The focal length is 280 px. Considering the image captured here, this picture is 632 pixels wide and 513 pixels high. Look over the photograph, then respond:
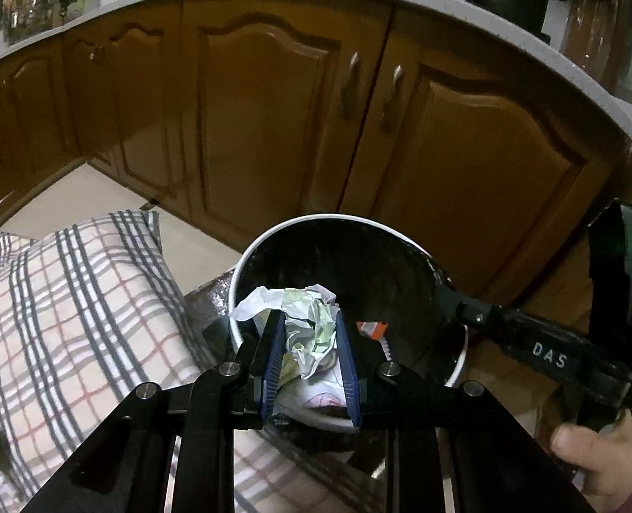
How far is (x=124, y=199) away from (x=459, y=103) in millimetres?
1168

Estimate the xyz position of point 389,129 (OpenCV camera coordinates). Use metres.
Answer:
(0.124, -0.212, 0.426)

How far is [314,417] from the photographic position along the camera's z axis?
148mm

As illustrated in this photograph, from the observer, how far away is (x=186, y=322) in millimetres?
214

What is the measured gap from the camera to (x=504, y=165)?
0.370 metres

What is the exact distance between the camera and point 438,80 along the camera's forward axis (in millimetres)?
336

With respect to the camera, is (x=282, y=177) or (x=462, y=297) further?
(x=282, y=177)

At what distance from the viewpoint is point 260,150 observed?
565 millimetres

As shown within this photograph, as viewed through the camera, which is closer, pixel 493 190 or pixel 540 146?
pixel 540 146

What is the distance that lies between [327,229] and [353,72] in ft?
0.948

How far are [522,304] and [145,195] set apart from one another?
1267 millimetres

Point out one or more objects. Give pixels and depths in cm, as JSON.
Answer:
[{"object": "black liner", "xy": [252, 262], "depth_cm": 23.0}, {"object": "checked cloth", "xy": [72, 302], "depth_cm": 18.2}]

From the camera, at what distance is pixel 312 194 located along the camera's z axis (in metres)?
0.585

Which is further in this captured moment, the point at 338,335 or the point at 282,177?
the point at 282,177

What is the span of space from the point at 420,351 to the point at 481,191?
322 mm

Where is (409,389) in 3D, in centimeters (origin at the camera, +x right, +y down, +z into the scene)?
(2.6, 3.7, 6.9)

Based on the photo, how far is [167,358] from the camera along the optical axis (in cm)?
17.0

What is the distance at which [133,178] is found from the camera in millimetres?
883
